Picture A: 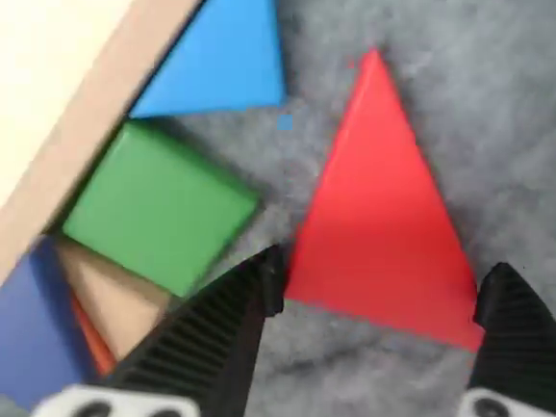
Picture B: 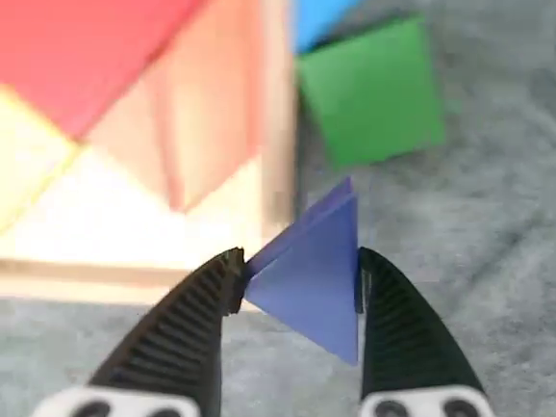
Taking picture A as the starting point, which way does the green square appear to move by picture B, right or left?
Right
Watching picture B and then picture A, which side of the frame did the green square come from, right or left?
Right
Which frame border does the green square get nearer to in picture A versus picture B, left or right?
Left
